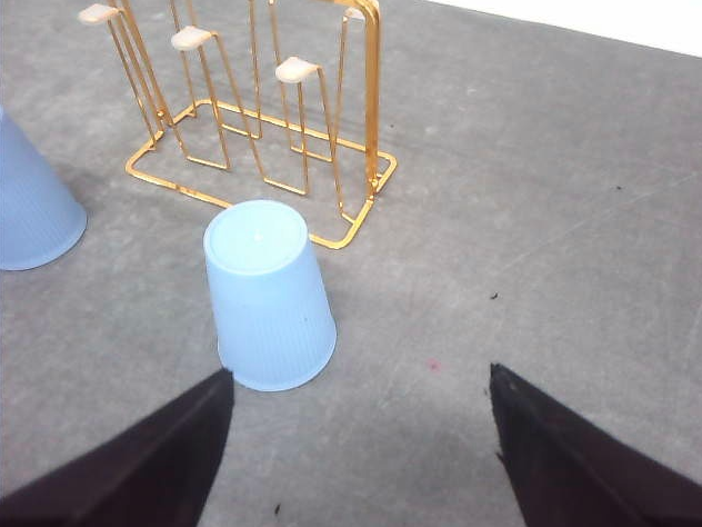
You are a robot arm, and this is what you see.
If you measured straight from the spot at pixel <58, 451> to the spot at pixel <37, 508> with a ruler, what would you get, in centimetres?
28.8
Compute the depth of the spot at pixel <58, 451> in camera coordinates. Report lengths in centimetres.
31.1
How much farther off is the spot at pixel <284, 13> than the spot at pixel <584, 447>, in centimetres?
58.1
depth of the spot at pixel <37, 508>
Report lengths in centimetres.
6.9
For my depth test, please say which of the spot at pixel <573, 403> and the spot at pixel <248, 42> is the farther object.
spot at pixel <248, 42>
Quick one: depth of the spot at pixel <186, 357>, in centimetres?
35.0
How far is the spot at pixel <584, 447> located from the spot at pixel <248, 42>, in centimetres?
63.5
